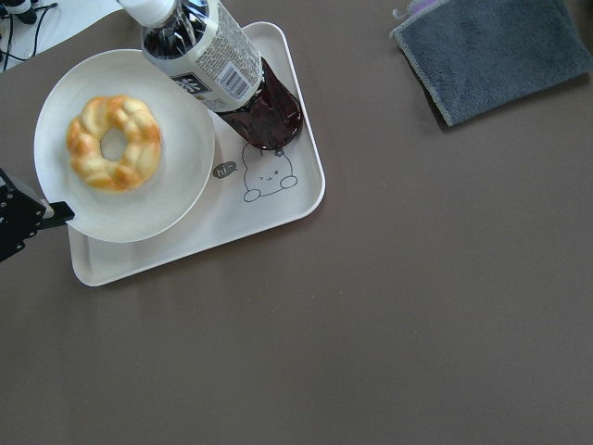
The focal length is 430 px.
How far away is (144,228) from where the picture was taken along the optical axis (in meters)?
0.463

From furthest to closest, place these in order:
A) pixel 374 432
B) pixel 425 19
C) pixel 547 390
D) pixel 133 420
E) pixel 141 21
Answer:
pixel 133 420, pixel 425 19, pixel 374 432, pixel 547 390, pixel 141 21

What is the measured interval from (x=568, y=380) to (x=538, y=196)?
0.145 metres

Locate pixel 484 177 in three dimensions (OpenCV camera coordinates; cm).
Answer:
(16.0, -3.7, 36.8)

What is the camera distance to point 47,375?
19.29 inches

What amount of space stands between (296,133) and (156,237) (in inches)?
7.54

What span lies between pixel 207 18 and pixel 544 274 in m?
0.315

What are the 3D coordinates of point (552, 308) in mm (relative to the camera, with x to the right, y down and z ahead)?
(201, 69, 337)

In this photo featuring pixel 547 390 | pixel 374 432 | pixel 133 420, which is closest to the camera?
pixel 547 390

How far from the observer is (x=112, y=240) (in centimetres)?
45.9

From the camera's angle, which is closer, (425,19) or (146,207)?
(425,19)

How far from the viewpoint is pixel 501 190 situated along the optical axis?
0.362 meters

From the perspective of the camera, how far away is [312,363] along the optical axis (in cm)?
39.2

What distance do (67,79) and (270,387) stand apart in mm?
400

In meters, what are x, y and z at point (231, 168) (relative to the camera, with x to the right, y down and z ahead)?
(-0.070, -0.056, 0.452)

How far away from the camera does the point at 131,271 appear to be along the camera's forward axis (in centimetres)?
47.2

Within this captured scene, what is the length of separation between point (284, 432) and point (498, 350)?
20.0 cm

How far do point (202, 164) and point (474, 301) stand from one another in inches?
11.74

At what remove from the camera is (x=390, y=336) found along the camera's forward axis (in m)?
0.373

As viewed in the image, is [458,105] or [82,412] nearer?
[458,105]

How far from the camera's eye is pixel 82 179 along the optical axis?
1.534 feet

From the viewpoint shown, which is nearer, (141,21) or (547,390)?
(141,21)

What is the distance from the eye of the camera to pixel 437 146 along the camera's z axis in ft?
1.265
